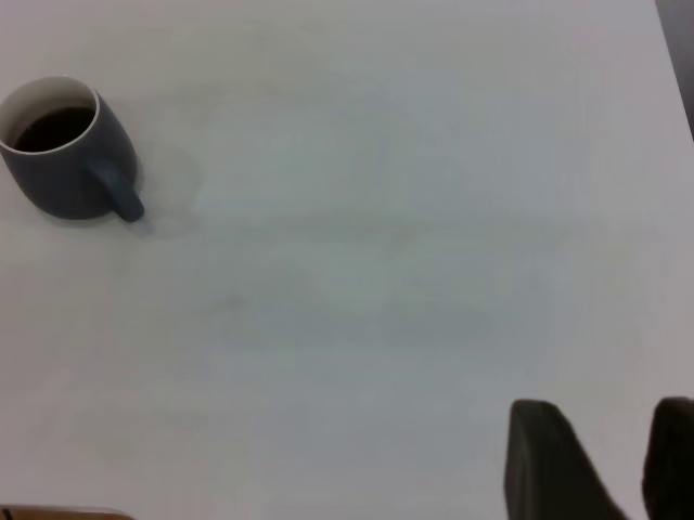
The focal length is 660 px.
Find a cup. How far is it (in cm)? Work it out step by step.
Location: (65, 161)
Opposite edges: (21, 188), (122, 126)
Span in the image = √((122 − 21)² + (188 − 126)²) = 119 px
Real span ≈ 9.2 cm
Depth = focal length × real span ÷ span in the image = 660 × 9.2 ÷ 119 = 51.0 cm
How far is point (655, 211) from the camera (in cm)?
56.5
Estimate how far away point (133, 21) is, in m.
0.675
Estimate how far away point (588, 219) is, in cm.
56.0
